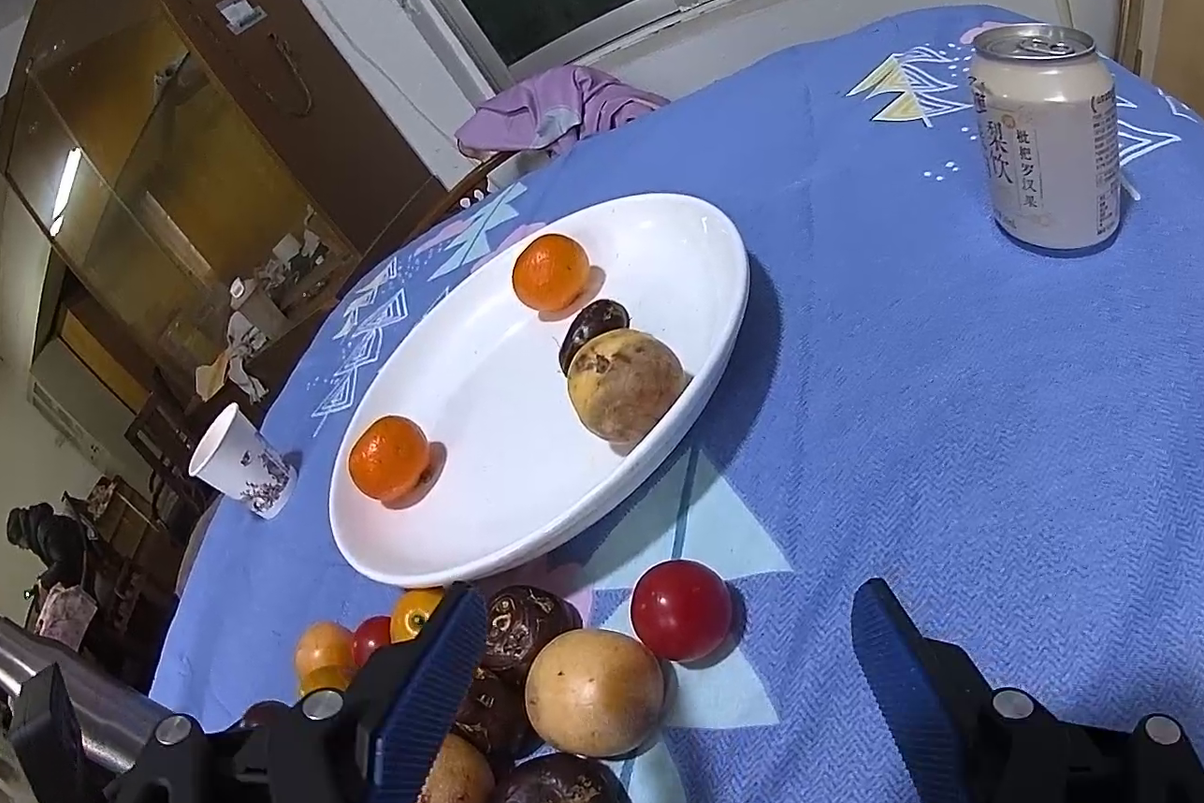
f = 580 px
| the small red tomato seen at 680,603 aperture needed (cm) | 3.0 |
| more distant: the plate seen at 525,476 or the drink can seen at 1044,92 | plate |
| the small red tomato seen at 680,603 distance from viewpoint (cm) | 16.0 |
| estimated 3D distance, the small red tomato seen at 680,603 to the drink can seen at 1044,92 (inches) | 8.6 |
